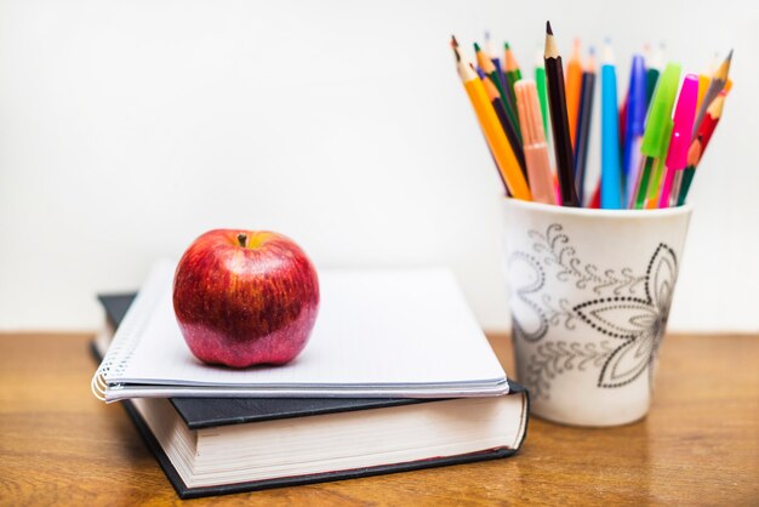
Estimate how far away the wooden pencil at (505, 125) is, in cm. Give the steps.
Edge pixels: (479, 70), (527, 177)
Physical span across the view ~ 8.4 cm
Span in the image = sqrt((527 - 479)**2 + (177 - 70)**2) = 117 px
Focal length ~ 850 px
Distance = focal length * physical span / span in the image = 850 * 8.4 / 117 = 61.0 cm
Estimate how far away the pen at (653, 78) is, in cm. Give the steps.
Edge pixels: (661, 42), (647, 106)
Physical span across the view ~ 4.9 cm
Span in the image = sqrt((661 - 647)**2 + (106 - 42)**2) = 66 px
Distance = focal length * physical span / span in the image = 850 * 4.9 / 66 = 63.1 cm
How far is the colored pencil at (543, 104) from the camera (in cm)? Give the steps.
Edge pixels: (539, 58), (547, 143)
Physical span across the view ~ 6.5 cm
Span in the image = sqrt((547 - 539)**2 + (143 - 58)**2) = 85 px
Distance = focal length * physical span / span in the image = 850 * 6.5 / 85 = 65.0 cm
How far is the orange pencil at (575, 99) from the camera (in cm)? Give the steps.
Edge pixels: (578, 38), (571, 142)
Physical span across the view ~ 7.8 cm
Span in the image = sqrt((578 - 571)**2 + (142 - 38)**2) = 104 px
Distance = focal length * physical span / span in the image = 850 * 7.8 / 104 = 63.8 cm
